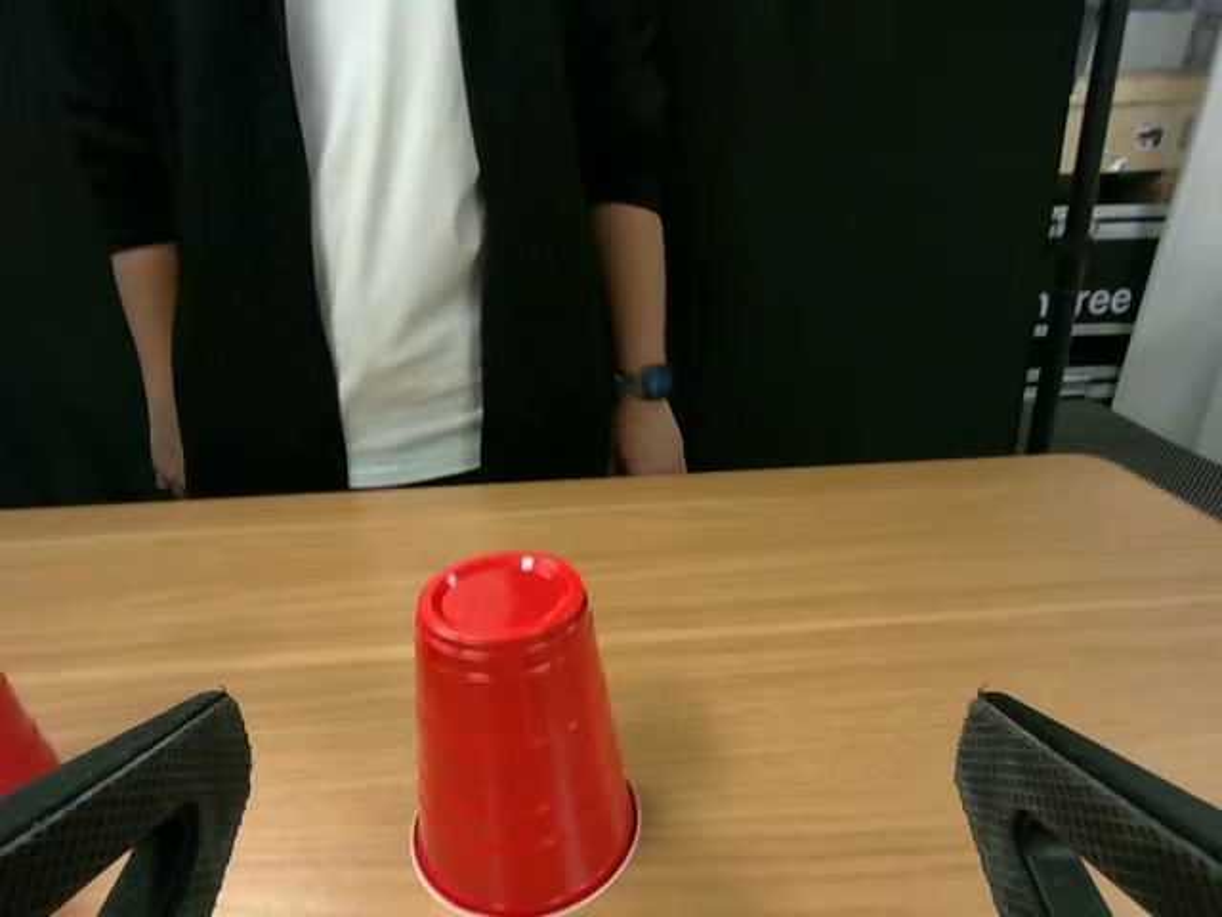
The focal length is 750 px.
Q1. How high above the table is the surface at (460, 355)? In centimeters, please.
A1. 10.2 cm.

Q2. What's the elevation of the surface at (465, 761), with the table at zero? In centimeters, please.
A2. 6.8 cm.

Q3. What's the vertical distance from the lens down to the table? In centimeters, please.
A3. 26.2 cm.

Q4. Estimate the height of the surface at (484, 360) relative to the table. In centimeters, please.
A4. 9.7 cm.

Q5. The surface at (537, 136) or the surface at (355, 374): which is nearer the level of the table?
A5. The surface at (355, 374).

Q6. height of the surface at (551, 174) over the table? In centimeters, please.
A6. 25.3 cm.

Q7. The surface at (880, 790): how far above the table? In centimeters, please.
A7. 0.0 cm.

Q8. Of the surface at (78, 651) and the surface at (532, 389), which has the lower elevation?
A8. The surface at (78, 651).

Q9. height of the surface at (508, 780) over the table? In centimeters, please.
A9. 6.1 cm.

